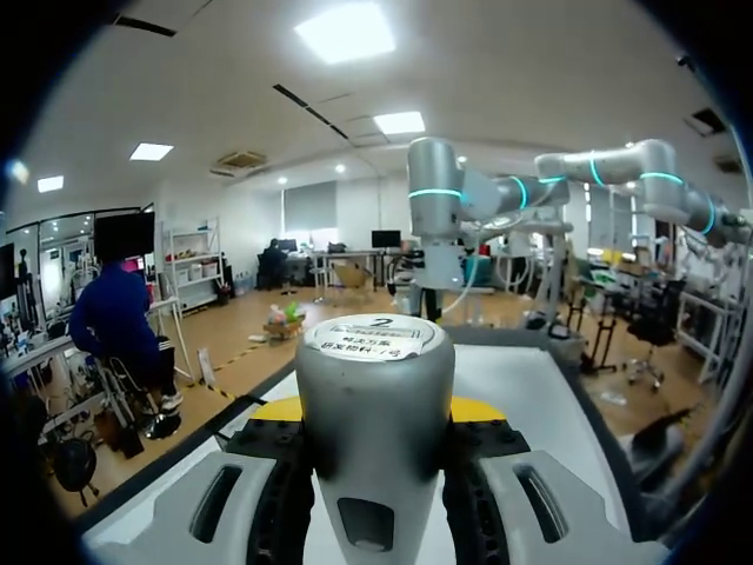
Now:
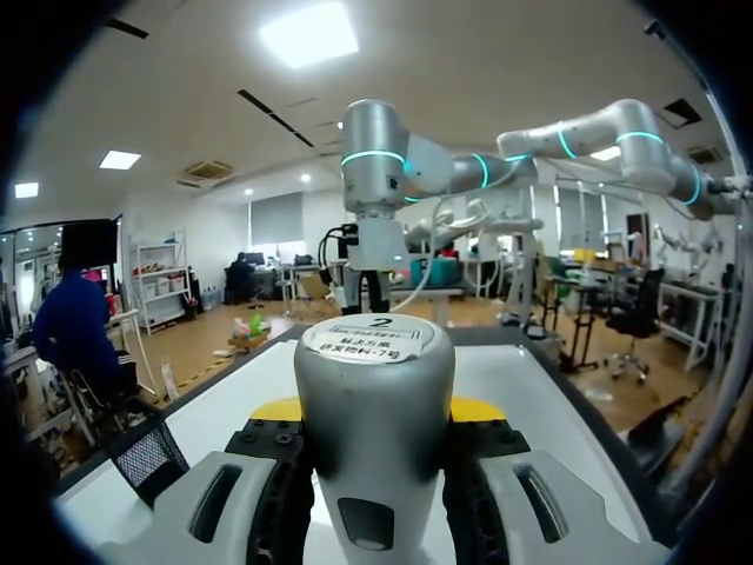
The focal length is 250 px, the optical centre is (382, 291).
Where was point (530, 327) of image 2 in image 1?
[555, 327]
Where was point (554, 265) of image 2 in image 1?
[582, 266]
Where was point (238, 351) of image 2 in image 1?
[272, 336]
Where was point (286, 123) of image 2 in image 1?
[321, 115]
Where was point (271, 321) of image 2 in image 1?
[305, 308]
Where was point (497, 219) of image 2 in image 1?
[529, 220]
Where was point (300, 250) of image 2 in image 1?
[333, 237]
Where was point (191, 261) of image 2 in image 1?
[224, 248]
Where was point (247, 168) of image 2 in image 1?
[281, 158]
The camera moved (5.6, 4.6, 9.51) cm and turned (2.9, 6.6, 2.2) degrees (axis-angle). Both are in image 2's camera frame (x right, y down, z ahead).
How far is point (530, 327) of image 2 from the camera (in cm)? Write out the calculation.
Match in image 1: (555, 327)
Lens distortion: too large to triangulate
Depth by eye ≈ 185.3 cm
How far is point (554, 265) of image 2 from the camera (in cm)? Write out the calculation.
Match in image 1: (582, 266)
Lens distortion: too large to triangulate
Depth by eye ≈ 199.4 cm
